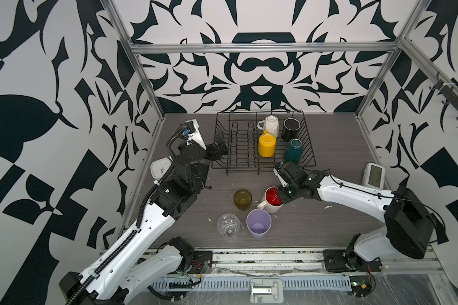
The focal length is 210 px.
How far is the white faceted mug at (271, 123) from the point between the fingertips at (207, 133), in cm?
40.2
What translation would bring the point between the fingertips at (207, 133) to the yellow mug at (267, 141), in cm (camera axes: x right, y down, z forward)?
21.6, 3.4, 26.4
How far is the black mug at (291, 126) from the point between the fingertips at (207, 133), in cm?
47.0
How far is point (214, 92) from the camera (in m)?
1.18
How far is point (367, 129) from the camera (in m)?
1.22
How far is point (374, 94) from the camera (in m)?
1.14
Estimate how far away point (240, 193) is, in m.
0.84
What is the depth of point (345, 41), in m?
0.95
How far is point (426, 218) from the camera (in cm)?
46.4
